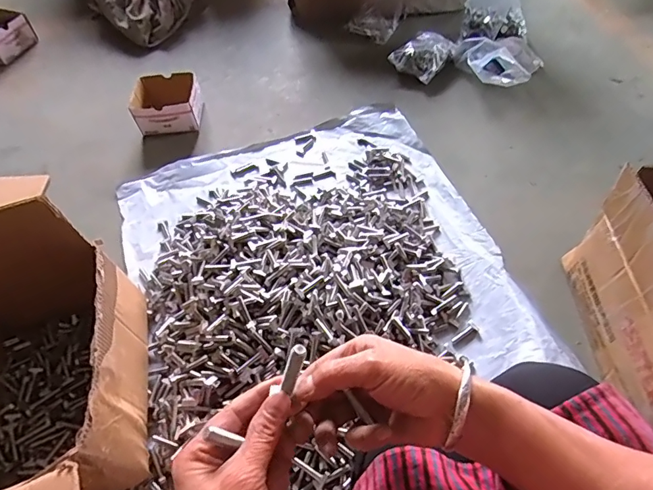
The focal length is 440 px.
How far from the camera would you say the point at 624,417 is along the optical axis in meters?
0.294

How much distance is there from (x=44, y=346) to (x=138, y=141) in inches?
22.31

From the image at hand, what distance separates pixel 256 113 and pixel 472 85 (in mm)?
592

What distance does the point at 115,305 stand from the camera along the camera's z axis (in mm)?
691

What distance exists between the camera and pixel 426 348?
732 mm

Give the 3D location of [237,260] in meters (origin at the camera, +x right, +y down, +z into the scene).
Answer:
(-0.158, 0.028, 0.789)

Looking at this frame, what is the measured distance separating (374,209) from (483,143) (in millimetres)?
370

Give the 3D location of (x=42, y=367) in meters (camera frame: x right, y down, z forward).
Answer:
(-0.466, 0.201, 0.740)

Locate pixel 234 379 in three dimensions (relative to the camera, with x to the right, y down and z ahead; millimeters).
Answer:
(-142, 209, 688)

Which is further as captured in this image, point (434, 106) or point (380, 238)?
point (434, 106)

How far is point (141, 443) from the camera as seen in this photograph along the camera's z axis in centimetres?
63.7

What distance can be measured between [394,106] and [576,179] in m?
0.475

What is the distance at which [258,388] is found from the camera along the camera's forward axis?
30.4 cm

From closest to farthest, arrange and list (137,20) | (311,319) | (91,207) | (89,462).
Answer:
(89,462), (311,319), (91,207), (137,20)

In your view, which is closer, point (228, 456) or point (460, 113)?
point (228, 456)

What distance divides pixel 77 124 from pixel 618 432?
133.9 cm

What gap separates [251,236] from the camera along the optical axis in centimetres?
81.5

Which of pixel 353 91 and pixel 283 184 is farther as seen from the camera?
pixel 353 91

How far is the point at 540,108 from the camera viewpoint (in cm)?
116.3

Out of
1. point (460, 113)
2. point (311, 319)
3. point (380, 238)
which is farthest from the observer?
point (460, 113)

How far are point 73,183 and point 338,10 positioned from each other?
0.913 m

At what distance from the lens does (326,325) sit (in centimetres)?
68.6

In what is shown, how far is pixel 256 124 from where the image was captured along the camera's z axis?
1137 millimetres
